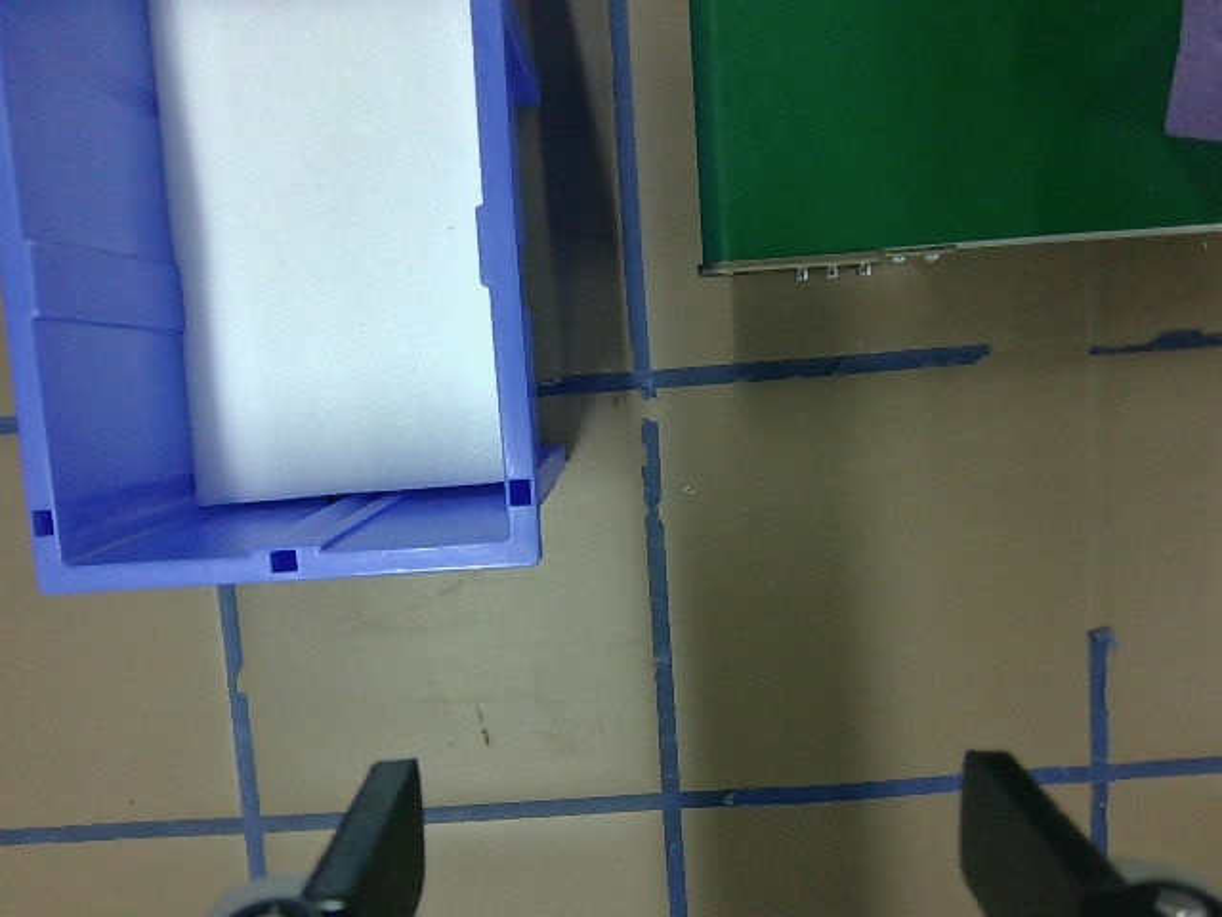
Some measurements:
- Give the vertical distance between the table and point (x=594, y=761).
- Relative to the table, the height of point (x=594, y=761) is 0.0cm.
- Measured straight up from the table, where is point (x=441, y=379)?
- Point (x=441, y=379) is 3.6cm above the table.
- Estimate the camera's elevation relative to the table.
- The lens's height over the table is 47.3cm.
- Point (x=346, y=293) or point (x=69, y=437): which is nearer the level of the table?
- The one that's lower is point (x=346, y=293).
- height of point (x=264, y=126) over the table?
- Point (x=264, y=126) is 3.5cm above the table.
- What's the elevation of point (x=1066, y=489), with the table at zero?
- Point (x=1066, y=489) is 0.0cm above the table.
